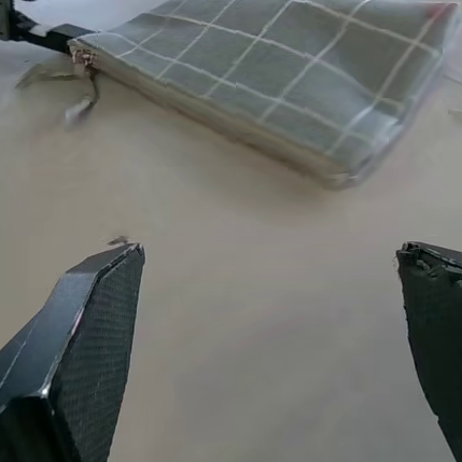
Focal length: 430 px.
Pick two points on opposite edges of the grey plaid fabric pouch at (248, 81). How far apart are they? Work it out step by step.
Physical size ≈ 20.1 cm
Opposite edges: (99, 69), (421, 96)
Size in the image = sqrt((421 - 99)^2 + (96 - 69)^2) = 323 px
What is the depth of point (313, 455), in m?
0.108
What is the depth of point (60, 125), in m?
0.255
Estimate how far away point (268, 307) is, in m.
0.150
